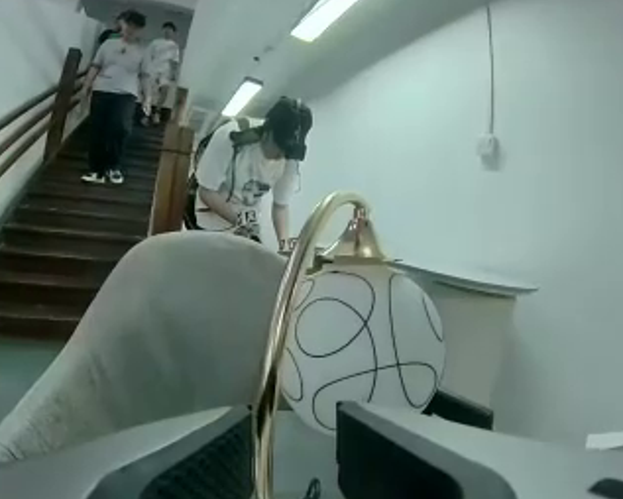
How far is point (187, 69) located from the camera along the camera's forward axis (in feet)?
9.350

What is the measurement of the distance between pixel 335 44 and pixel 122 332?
302.5 centimetres

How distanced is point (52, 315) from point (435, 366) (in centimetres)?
201.4

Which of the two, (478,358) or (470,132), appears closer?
(478,358)

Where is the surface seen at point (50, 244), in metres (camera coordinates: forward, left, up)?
(1.776, 1.955, 0.057)

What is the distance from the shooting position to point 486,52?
4.147 feet

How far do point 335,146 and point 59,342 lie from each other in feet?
8.074

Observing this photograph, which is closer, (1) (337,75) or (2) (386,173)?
(2) (386,173)

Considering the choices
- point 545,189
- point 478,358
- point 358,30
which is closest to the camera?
point 478,358

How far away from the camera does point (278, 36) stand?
2.435 metres

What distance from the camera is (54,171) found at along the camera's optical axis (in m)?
2.328

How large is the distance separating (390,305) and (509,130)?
56.35 inches

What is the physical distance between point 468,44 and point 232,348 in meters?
1.863

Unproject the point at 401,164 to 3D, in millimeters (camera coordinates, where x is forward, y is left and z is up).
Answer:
(1772, -558, 529)

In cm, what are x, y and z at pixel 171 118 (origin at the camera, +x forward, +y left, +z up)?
(323.9, 167.1, 160.5)

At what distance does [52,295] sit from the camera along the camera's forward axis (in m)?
1.482

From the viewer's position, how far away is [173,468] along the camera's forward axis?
59mm

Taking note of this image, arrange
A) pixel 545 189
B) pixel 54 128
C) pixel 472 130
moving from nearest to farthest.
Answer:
pixel 545 189
pixel 472 130
pixel 54 128

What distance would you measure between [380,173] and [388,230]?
410 millimetres

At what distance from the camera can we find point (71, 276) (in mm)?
1708

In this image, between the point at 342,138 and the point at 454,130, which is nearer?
the point at 454,130

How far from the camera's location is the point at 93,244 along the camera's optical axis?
1.968 meters

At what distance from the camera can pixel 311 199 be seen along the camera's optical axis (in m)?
2.736
